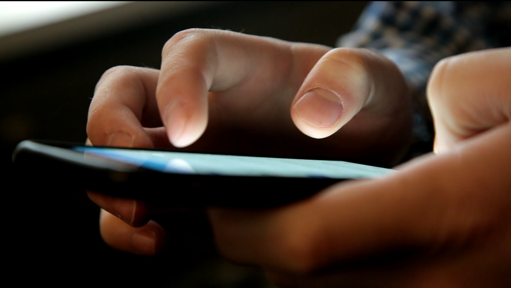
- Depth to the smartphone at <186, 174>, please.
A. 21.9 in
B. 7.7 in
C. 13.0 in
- B.
